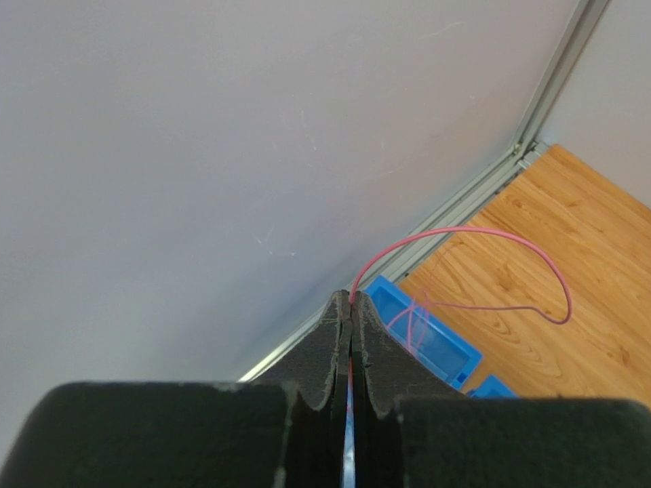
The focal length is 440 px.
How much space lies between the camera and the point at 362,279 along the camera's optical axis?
70.1 centimetres

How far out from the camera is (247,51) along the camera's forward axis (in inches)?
10.41

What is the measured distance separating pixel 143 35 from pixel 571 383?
61.2cm

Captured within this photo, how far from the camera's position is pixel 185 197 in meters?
0.314

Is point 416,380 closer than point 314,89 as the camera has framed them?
Yes

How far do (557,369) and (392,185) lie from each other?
33.6cm

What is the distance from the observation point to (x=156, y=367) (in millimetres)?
451

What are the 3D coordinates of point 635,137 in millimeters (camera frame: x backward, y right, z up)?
(-625, 464, 160)

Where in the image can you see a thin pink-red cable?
[531,245]

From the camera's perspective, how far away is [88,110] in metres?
0.226

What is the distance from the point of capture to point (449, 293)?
632 mm

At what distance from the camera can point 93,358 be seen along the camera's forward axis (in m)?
0.371

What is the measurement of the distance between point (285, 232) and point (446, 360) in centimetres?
25.5

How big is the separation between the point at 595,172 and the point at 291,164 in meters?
0.596

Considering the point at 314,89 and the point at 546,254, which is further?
the point at 546,254

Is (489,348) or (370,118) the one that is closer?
(370,118)

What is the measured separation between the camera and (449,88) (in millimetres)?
468

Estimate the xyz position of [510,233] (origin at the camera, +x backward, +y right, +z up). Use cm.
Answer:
(-67.0, 28.9, 1.6)
